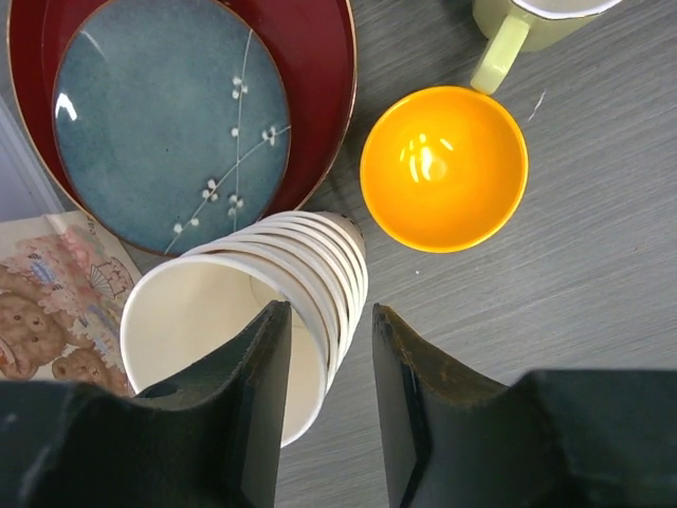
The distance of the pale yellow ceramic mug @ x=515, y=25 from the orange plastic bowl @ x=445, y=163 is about 108 mm.
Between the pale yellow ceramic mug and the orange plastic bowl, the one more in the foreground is the pale yellow ceramic mug.
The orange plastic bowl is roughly 110 mm across.
